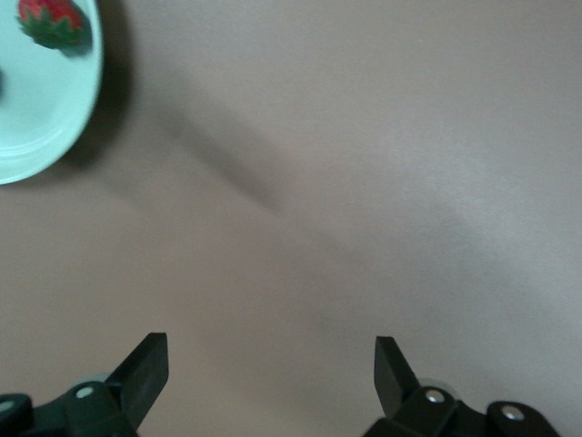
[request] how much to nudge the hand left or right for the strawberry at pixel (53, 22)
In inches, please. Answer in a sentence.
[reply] The side-to-side move that centers the gripper on the strawberry at pixel (53, 22) is 5.1in left.
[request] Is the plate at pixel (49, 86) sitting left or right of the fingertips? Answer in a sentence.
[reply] The plate at pixel (49, 86) is positioned to the gripper's left.
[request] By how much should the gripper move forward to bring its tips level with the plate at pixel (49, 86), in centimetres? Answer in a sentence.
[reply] Ignoring sideways offset, the plate at pixel (49, 86) is ahead of the fingertips along the gripper's pointing direction by 8.7cm.
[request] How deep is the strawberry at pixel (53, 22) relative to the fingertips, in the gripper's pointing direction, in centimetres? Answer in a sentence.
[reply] Looking down the gripper's axis, the fingertips are behind the strawberry at pixel (53, 22) by 5.5cm.
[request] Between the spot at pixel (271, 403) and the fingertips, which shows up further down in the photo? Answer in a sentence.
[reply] In the photo, the spot at pixel (271, 403) appears further down.
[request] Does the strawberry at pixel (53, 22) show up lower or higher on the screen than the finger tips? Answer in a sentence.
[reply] In the picture, the strawberry at pixel (53, 22) appears higher than the finger tips.
